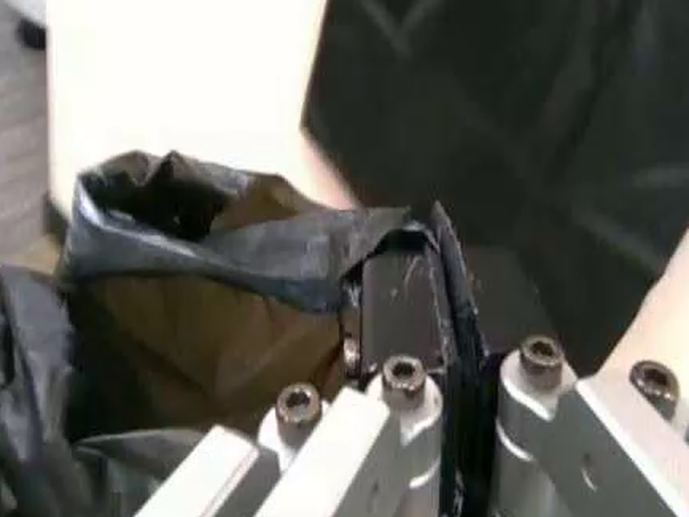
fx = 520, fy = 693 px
nearer the camera? the spot at pixel (x=48, y=158) or the spot at pixel (x=516, y=129)
Answer:
spot at pixel (x=516, y=129)
nearer the camera? the spot at pixel (x=369, y=73) or the spot at pixel (x=18, y=186)
Answer:
spot at pixel (x=369, y=73)
nearer the camera? the spot at pixel (x=584, y=245) or the spot at pixel (x=334, y=113)
Answer:
spot at pixel (x=584, y=245)
does the camera sit more than 980 mm from the spot at pixel (x=338, y=31)
Answer:
no
How far apart, point to point, are the spot at pixel (x=334, y=113) and the spot at pixel (x=584, y=245)? [mm] No need to be exact. Number only.
Answer:
217
